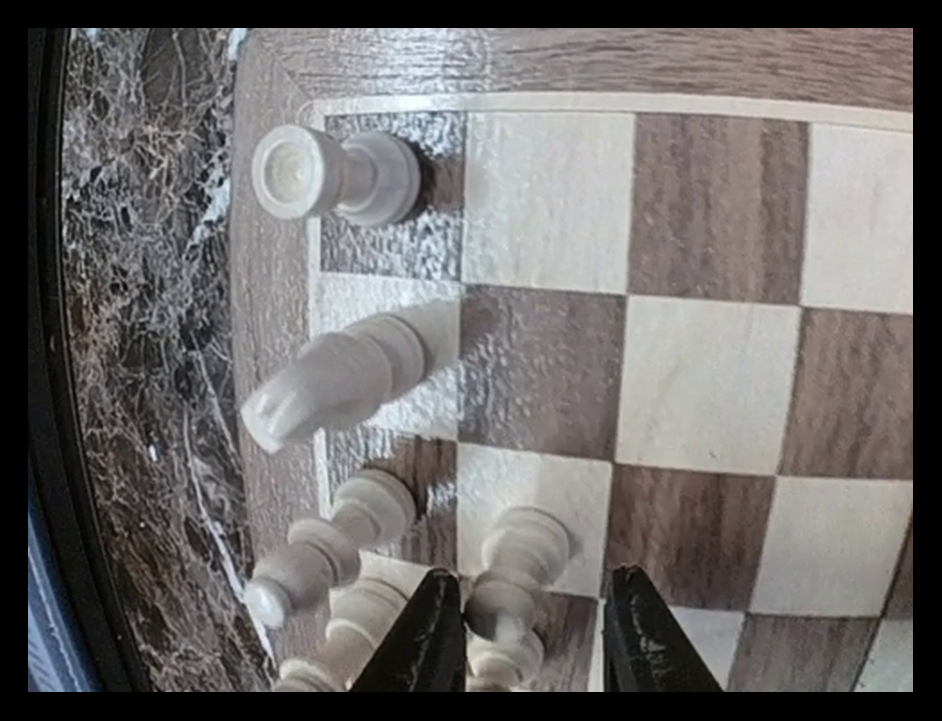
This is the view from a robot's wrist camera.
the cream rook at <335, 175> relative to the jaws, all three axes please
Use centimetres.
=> The cream rook at <335, 175> is 3 centimeters to the left, 7 centimeters up and 2 centimeters forward.
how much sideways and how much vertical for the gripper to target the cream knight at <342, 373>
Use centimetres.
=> Move the gripper 3 centimeters to the left and 4 centimeters up.
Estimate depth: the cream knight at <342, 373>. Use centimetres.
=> About 9 centimeters.
